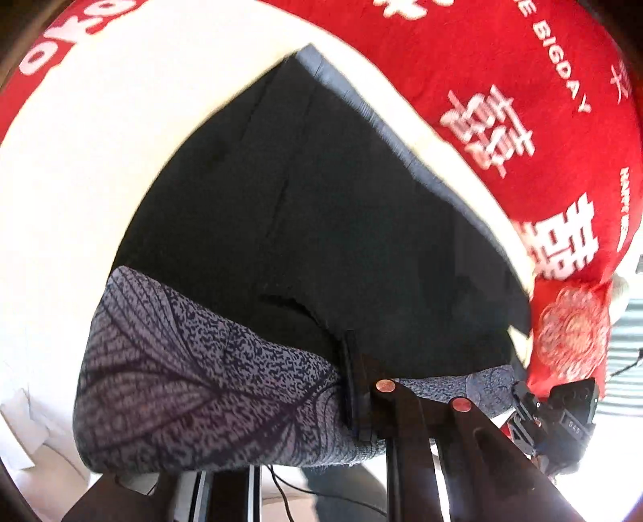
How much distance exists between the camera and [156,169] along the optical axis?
0.130m

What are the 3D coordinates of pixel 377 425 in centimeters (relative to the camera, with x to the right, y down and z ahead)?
(1.8, 5.1, 6.9)

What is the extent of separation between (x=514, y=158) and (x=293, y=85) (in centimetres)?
37.4

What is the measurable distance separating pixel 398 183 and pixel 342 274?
0.132 metres

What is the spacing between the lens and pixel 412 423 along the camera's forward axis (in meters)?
0.061

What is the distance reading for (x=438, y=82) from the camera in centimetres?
25.3

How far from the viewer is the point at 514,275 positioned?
1.229 ft

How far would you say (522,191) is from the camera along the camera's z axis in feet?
1.102

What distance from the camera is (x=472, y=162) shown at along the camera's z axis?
33.9 centimetres

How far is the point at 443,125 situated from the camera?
0.307m

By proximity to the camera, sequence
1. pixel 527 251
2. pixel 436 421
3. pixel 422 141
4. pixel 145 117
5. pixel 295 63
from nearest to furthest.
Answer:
pixel 436 421, pixel 145 117, pixel 295 63, pixel 422 141, pixel 527 251

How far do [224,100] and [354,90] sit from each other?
155 millimetres

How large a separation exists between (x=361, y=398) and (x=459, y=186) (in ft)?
1.128

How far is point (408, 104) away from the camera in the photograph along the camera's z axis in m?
0.275

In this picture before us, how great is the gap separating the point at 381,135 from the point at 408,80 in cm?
14.3

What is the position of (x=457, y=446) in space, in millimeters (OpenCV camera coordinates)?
(41, 53, 53)

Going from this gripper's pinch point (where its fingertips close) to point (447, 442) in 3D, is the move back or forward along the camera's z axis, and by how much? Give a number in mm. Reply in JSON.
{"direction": "back", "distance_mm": 72}

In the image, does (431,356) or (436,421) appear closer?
(436,421)

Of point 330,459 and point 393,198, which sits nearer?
point 330,459

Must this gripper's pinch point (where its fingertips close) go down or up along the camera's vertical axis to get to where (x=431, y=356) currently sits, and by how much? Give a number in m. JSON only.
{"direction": "down", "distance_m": 0.045}

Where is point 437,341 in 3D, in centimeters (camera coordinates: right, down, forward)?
(11.4, 6.9, 21.9)

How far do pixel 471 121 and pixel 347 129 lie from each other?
247 millimetres

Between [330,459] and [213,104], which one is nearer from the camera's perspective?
[330,459]

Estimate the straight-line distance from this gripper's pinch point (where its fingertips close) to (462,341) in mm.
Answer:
202

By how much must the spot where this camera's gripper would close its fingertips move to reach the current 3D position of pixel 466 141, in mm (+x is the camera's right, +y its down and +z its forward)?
(237, -251, 184)

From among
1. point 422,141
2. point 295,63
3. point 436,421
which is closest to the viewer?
point 436,421

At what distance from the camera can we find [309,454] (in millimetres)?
69
